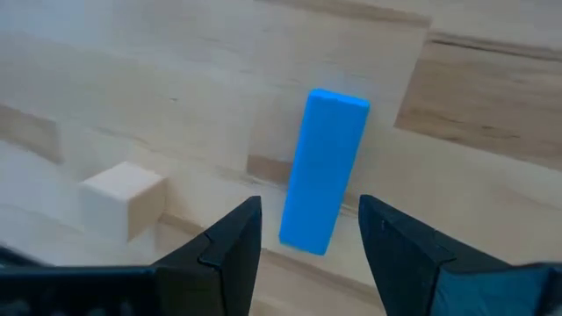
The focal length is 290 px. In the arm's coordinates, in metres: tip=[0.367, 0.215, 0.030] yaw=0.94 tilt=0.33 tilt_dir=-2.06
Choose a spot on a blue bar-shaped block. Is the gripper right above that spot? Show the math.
Blue bar-shaped block: pixel (336, 112)
Going straight down, the gripper lands at: (323, 185)
Gap right in the picture ≈ 0.004 m
Gap up in the picture ≈ 0.032 m
Picture right, in the arm's axes = (cos(yaw), sin(yaw)) = (cos(0.94), sin(0.94)) = (0.590, 0.808)
Picture up, in the arm's axes = (-sin(yaw), cos(yaw)) = (-0.808, 0.590)
Move = gap right · picture right + gap up · picture up = 0.004 · (0.590, 0.808) + 0.032 · (-0.808, 0.590) = (-0.023, 0.022) m
Target = tip + move = (0.367, 0.215) + (-0.023, 0.022) = (0.344, 0.237) m
Length of the move = √((-0.023)² + 0.022²) = 0.032 m
Lined up (within 0.02 m)? 0.032 ≥ 0.02, so no
